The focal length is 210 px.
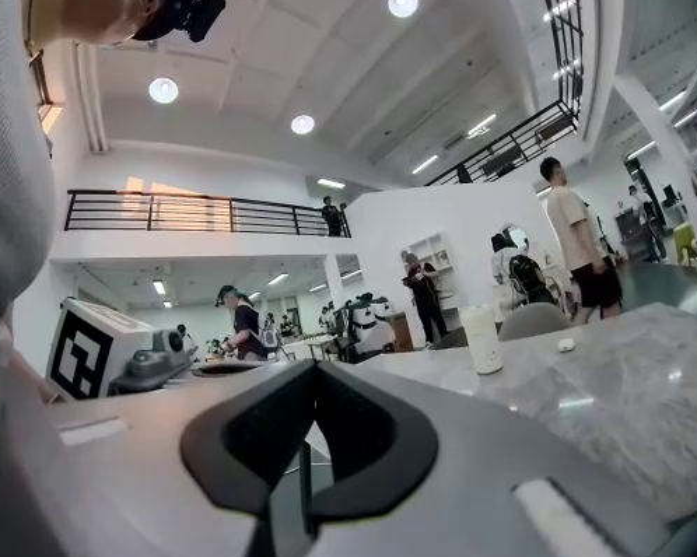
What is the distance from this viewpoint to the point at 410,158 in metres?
7.272

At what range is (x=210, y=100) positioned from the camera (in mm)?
3147

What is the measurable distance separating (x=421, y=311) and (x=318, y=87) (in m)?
5.449

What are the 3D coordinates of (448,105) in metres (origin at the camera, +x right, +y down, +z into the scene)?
(3.262, -5.154, 5.044)

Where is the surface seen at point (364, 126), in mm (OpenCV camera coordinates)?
(603, -4551, 5477)

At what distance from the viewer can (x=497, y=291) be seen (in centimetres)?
295.0

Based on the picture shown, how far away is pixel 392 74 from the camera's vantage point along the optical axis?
3.920 meters

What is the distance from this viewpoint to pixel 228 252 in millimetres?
3371

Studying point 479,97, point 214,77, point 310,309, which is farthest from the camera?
point 310,309

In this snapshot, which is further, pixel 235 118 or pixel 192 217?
pixel 235 118

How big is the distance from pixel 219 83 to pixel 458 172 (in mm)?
6001

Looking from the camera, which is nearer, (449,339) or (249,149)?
(449,339)

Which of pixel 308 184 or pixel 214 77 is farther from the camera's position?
pixel 308 184

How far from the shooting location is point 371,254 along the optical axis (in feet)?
15.902

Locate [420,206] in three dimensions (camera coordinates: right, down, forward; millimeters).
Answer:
(1418, -1365, 3894)

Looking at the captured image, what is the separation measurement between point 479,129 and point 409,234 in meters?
5.457

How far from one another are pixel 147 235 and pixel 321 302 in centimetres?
681.5

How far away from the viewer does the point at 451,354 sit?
2.571ft

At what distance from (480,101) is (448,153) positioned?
7.359ft

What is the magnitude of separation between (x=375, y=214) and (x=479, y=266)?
2.436m

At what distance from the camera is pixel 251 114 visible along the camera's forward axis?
13.092 feet

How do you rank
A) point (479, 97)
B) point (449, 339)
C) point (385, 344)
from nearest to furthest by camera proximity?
point (449, 339) → point (385, 344) → point (479, 97)

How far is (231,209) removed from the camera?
3602mm
